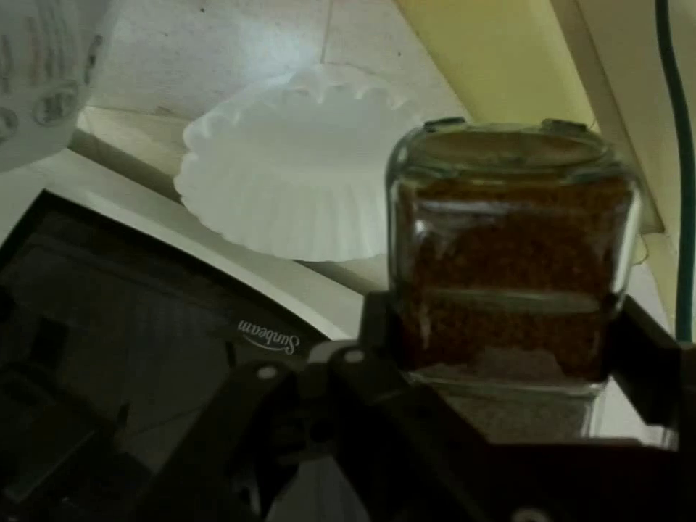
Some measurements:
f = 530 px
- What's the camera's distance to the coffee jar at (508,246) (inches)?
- Its depth is about 4.9 inches.
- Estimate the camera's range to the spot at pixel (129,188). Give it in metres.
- 0.284 metres or so.
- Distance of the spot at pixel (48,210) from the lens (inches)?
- I'd estimate 10.0 inches.
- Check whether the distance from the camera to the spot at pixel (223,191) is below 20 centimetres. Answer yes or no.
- no
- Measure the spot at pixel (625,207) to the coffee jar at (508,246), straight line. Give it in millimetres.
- Close to 28 millimetres.
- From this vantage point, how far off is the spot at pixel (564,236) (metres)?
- I'd estimate 0.122 metres.
